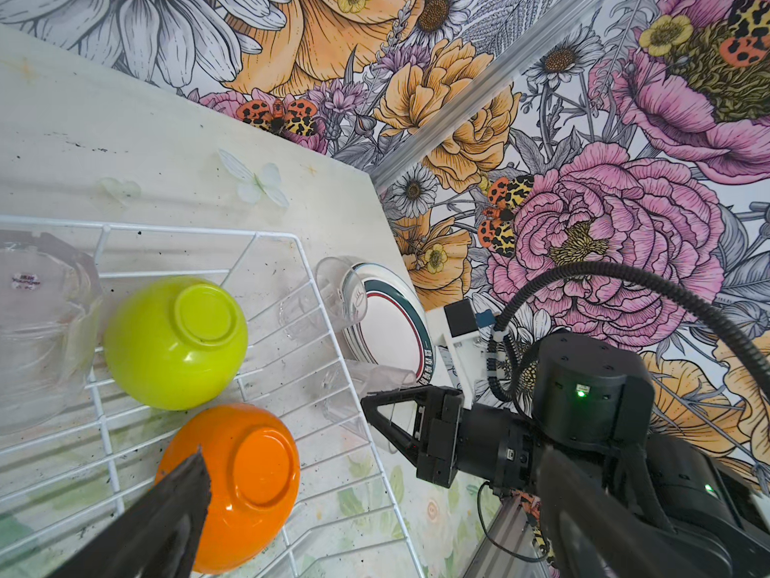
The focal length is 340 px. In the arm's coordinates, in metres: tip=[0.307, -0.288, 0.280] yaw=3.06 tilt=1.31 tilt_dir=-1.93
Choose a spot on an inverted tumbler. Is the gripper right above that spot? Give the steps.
Inverted tumbler: at (12, 326)
Where the gripper would land: (98, 556)
Offset right in the picture ≈ -0.101 m
Offset up in the picture ≈ 0.073 m
Picture right, in the arm's axes = (cos(yaw), sin(yaw)) = (cos(3.06), sin(3.06)) = (-0.997, 0.082)
Picture up, in the arm's axes = (-sin(yaw), cos(yaw)) = (-0.082, -0.997)
Move = offset right * picture right + offset up * picture up = -0.101 * (-0.997, 0.082) + 0.073 * (-0.082, -0.997) = (0.095, -0.081) m
Goal = tip + move = (0.307, -0.288) + (0.095, -0.081) = (0.402, -0.369) m
Length of the move = sqrt(0.095^2 + (-0.081)^2) = 0.125 m
Lined up (within 0.02 m)? 0.125 >= 0.02, so no
